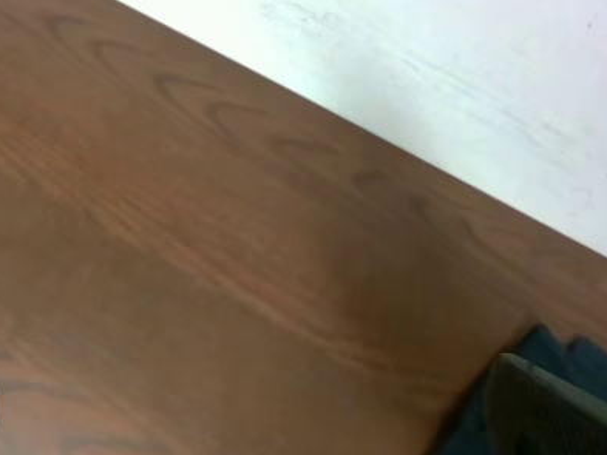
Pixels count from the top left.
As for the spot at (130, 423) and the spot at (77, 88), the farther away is the spot at (77, 88).
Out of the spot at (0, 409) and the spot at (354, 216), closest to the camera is the spot at (0, 409).
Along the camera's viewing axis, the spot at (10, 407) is 48.5 centimetres out.
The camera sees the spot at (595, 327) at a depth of 75.3 centimetres.
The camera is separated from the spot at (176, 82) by 73.0 centimetres.
